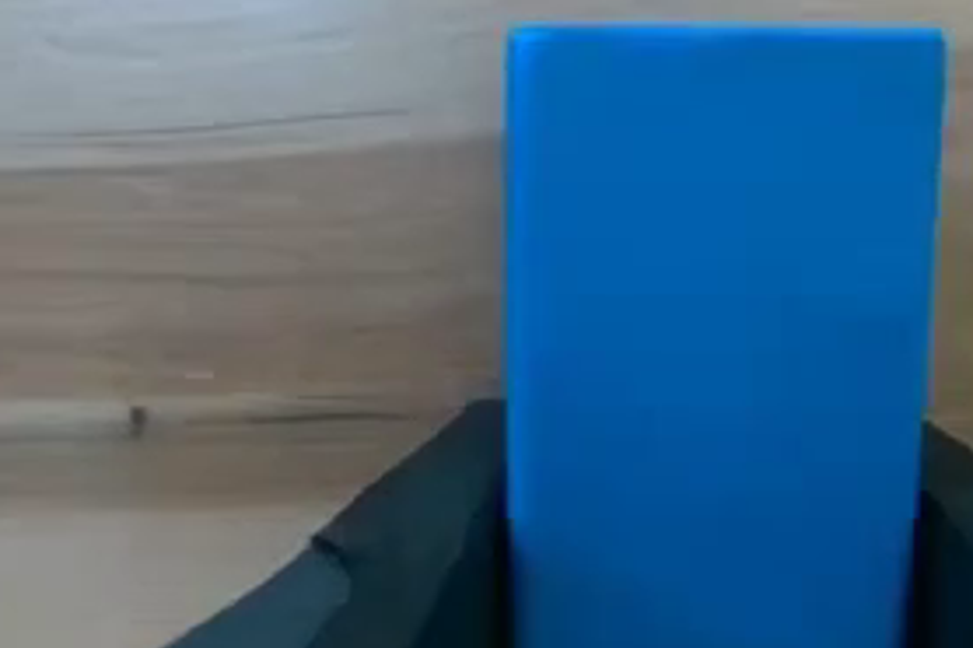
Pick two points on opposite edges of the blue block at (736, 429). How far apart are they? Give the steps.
Actual span ≈ 3.0 cm
Edges: (510, 426), (919, 433)
Span in pixels = √((919 − 510)² + (433 − 426)²) = 409 px
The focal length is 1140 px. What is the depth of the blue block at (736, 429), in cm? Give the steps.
Distance = focal length × actual span / span in pixels = 1140 × 3.0 / 409 = 8.4 cm
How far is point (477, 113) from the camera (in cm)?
10.7
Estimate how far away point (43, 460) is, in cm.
11.5
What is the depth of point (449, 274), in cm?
11.0
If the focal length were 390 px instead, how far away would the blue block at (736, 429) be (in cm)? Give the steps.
Distance = focal length × actual span / span in pixels = 390 × 3.0 / 409 = 2.9 cm
